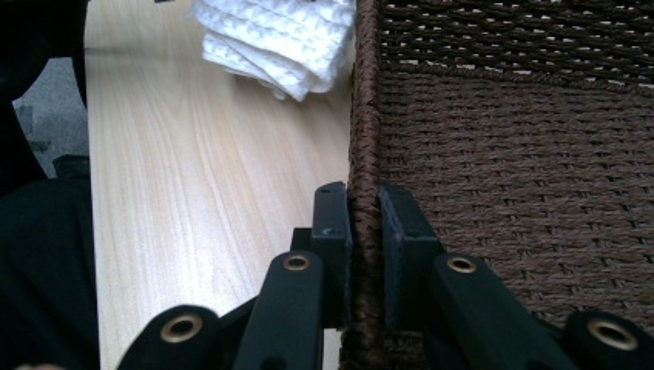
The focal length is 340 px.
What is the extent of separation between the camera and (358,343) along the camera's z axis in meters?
0.078

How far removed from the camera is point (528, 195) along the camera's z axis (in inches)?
8.83

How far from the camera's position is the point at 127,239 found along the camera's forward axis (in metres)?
0.215

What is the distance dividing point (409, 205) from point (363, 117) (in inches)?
2.14

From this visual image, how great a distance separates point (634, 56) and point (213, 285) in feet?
1.186

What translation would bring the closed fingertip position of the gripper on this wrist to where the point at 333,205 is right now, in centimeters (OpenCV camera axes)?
(-0.7, -0.1, -2.2)

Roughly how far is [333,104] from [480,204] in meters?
0.140

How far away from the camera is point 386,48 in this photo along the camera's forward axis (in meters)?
0.270

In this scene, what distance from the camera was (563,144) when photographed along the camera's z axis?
251mm

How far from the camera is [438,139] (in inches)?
9.60

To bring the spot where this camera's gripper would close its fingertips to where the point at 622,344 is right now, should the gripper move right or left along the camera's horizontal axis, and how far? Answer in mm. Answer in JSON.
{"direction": "right", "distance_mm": 36}

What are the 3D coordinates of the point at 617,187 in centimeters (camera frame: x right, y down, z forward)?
(20.3, 0.2, 23.2)

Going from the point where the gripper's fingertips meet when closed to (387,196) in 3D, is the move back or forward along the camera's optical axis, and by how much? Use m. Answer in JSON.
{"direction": "back", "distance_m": 0.019}

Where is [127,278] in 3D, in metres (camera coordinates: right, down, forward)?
(-0.121, 0.057, 0.202)

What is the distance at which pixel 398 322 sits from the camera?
0.077 m

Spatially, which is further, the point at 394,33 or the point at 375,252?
the point at 394,33

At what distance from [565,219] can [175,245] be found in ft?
0.827

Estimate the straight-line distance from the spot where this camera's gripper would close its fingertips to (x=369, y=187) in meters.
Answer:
0.011

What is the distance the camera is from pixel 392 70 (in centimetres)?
27.7

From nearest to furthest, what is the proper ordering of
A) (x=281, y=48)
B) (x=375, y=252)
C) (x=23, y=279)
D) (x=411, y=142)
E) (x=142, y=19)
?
(x=375, y=252) → (x=281, y=48) → (x=411, y=142) → (x=23, y=279) → (x=142, y=19)

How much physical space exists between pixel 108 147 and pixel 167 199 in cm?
7.4

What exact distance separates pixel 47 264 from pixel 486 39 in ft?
1.306

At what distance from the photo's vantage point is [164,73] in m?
0.303

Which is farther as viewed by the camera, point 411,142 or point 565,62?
point 565,62

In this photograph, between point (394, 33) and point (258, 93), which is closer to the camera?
point (394, 33)

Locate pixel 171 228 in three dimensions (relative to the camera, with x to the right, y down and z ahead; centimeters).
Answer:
(-10.2, 2.9, 22.0)

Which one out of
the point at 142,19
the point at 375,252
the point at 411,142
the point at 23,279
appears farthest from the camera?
the point at 142,19
